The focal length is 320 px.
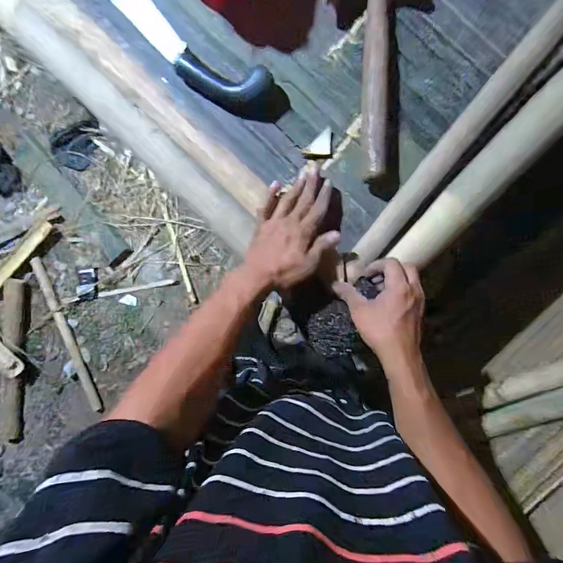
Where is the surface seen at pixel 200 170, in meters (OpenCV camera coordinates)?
(-0.118, -0.161, 0.467)

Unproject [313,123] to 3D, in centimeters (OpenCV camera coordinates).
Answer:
(4.7, -22.6, 45.8)

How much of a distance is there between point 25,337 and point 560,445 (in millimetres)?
1685

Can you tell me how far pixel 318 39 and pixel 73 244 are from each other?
4.209ft

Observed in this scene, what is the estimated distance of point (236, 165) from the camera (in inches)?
17.77

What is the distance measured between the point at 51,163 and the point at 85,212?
0.790 ft

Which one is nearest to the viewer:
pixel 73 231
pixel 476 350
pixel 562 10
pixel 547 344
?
pixel 562 10

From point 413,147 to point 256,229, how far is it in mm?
248

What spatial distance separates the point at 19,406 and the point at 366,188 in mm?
1607

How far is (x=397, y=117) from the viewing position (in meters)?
0.446

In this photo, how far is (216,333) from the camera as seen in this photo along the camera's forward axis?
0.337m

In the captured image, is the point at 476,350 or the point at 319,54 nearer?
the point at 319,54

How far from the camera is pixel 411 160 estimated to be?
44.7 centimetres

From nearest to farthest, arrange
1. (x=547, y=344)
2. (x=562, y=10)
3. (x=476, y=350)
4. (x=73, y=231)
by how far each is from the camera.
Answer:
1. (x=562, y=10)
2. (x=547, y=344)
3. (x=476, y=350)
4. (x=73, y=231)

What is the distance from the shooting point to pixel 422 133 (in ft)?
1.462

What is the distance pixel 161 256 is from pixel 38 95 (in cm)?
86.4

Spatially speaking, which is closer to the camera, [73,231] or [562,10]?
[562,10]

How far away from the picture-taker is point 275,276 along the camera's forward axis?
0.392 m

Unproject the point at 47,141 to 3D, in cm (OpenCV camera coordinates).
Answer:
(-96.3, -57.6, 131.8)

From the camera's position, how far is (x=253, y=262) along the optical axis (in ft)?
1.330

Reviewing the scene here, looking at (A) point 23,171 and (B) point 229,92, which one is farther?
(A) point 23,171

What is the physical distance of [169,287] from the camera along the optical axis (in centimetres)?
131.6

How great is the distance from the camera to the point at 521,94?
1.431 feet
